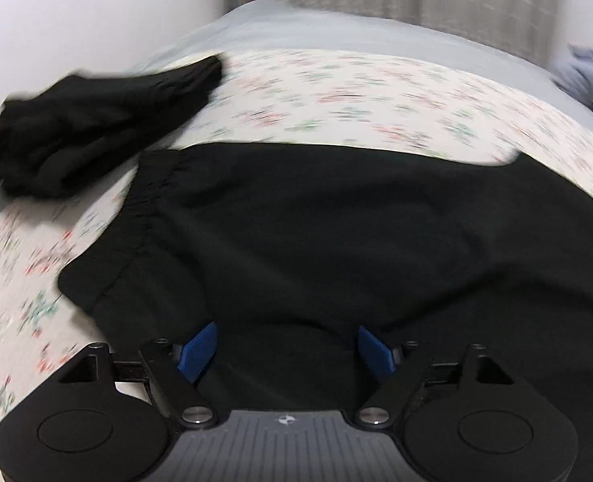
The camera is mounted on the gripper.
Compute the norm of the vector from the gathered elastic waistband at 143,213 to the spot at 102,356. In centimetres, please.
14.0

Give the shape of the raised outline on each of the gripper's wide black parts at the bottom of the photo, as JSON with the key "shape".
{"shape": "oval"}

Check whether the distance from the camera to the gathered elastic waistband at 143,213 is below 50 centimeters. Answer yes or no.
Yes

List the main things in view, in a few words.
black garment, black folded cloth, floral sheet, gripper

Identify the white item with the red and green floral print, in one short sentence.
It is a floral-patterned fabric, likely a bed sheet, spread out under the black cloth.

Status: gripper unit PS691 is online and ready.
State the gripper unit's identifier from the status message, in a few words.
PS691

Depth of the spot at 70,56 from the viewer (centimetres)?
76.8

